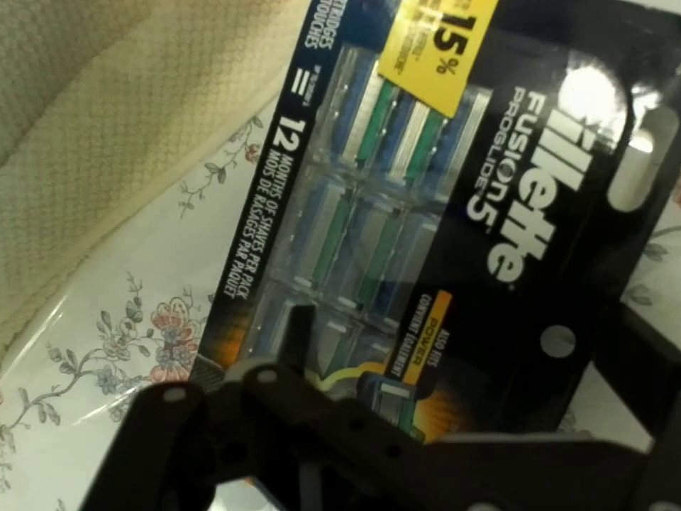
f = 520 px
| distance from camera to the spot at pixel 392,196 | 18 cm. |
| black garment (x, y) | Not found. |
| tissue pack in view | No. |
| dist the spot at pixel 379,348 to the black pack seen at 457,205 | 6 cm. |
